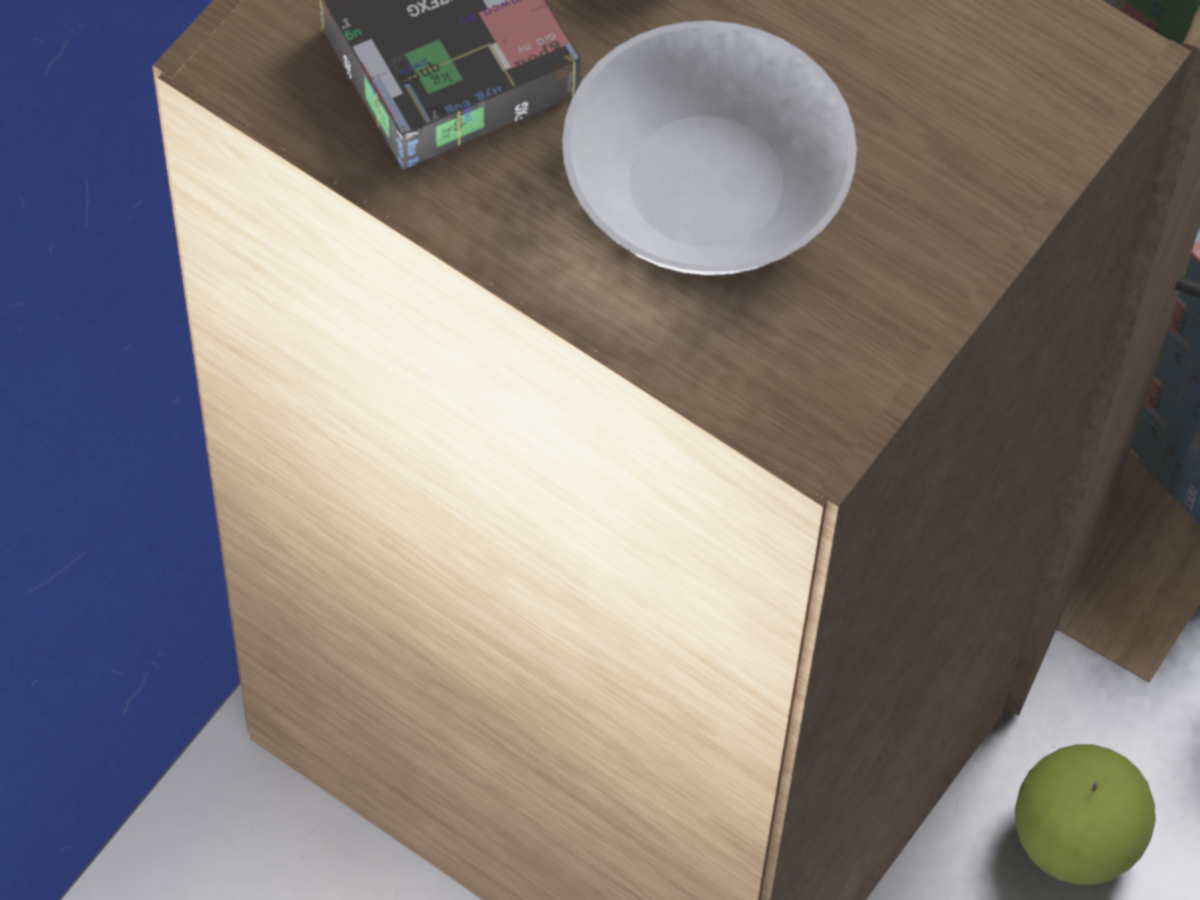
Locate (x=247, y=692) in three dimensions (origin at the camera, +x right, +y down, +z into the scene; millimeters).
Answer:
(-193, 133, 2186)

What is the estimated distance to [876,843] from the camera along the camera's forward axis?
6.985 ft

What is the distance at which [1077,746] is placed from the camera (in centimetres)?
219.8

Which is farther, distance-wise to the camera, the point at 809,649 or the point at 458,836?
the point at 458,836

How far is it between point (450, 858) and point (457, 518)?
1.431 ft

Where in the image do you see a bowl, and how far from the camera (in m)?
[709, 147], 1.618 m

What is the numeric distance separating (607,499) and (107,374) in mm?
1431

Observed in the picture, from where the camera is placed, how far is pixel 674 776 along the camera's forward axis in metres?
1.88

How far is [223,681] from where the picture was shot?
2939 mm

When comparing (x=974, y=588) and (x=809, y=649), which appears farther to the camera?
(x=974, y=588)

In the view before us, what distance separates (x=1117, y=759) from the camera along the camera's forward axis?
218.9 cm

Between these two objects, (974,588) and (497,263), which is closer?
(497,263)

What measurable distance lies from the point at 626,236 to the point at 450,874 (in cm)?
71.1

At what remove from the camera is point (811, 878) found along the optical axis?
2006 mm

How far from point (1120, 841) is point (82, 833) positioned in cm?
97.0

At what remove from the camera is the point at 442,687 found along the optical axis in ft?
6.50

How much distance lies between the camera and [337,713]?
2.12 metres

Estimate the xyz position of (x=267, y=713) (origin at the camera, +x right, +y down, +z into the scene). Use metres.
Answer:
(-0.182, 0.145, 2.193)
